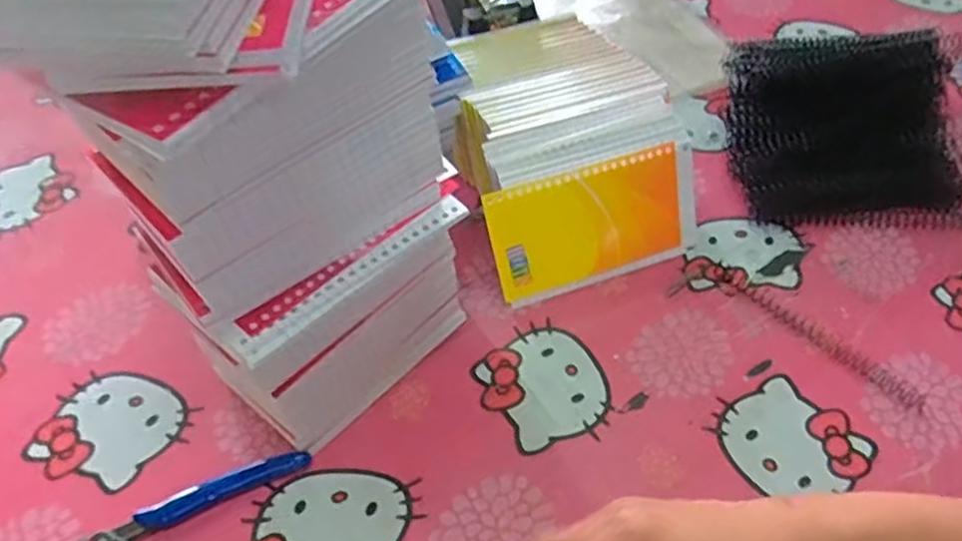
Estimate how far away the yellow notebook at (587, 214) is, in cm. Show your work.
Endpoints: (492, 253), (692, 197)
Real size: about 13.8 cm
Size in pixels = sqrt((692 - 492)^2 + (253 - 197)^2) = 208 px
Focal length: about 700 px
Distance = focal length * real size / size in pixels = 700 * 13.8 / 208 = 46.4 cm
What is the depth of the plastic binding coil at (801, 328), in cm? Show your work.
Endpoints: (685, 266), (924, 398)
Real size: about 17.8 cm
Size in pixels = sqrt((924 - 685)^2 + (398 - 266)^2) = 273 px
Distance = focal length * real size / size in pixels = 700 * 17.8 / 273 = 45.6 cm
